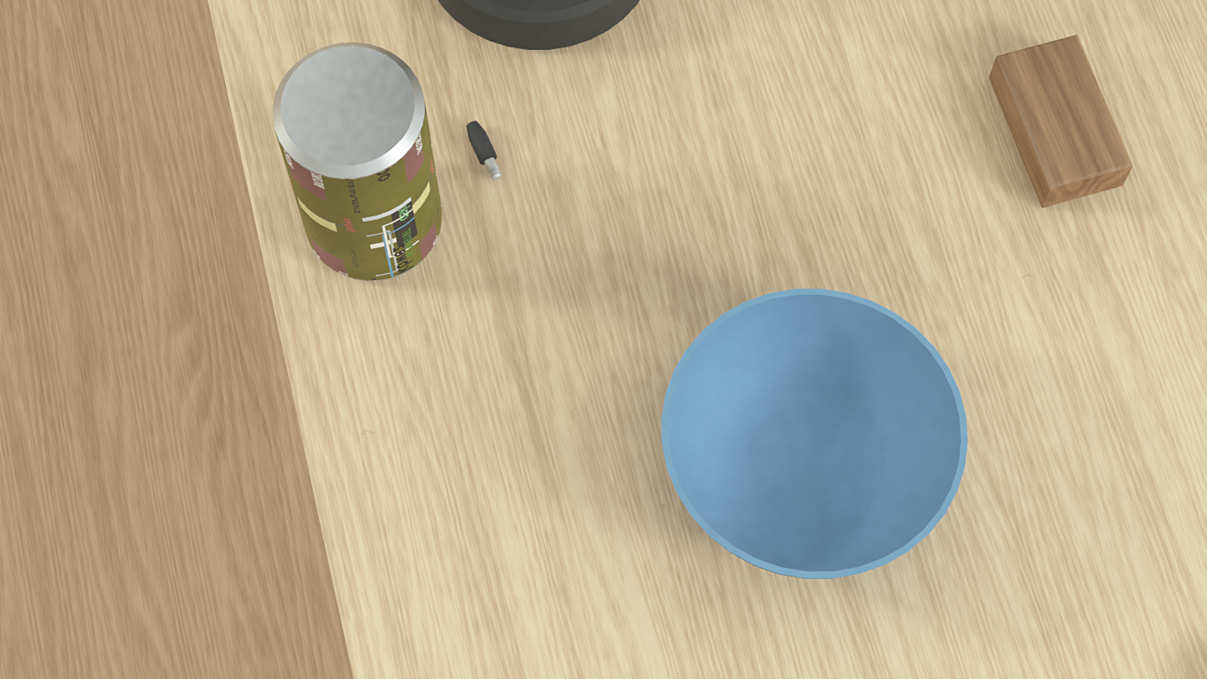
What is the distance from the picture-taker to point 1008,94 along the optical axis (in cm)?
107.3

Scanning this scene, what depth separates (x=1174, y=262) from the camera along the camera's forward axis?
106.2 cm

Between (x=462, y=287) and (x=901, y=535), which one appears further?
(x=462, y=287)

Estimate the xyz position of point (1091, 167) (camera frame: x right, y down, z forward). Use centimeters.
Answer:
(23.2, -8.2, 105.2)

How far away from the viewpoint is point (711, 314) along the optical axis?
1.052 metres

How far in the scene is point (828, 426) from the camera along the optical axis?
102.7 centimetres

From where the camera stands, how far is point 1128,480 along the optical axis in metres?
1.022

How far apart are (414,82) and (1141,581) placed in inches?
15.64

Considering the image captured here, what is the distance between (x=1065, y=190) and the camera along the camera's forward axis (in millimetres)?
1058

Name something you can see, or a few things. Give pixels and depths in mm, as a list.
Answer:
- block (1060, 121): 1061 mm
- bowl (814, 433): 1026 mm

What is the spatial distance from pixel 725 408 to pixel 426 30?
0.250 meters

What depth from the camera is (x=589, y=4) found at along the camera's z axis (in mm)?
1074

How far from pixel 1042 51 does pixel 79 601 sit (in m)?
1.162

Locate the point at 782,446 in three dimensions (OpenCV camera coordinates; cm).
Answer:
(8.3, 5.0, 102.3)

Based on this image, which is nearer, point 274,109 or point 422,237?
point 274,109

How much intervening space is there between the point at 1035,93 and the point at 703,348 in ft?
0.704

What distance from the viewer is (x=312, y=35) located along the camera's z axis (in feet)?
3.626
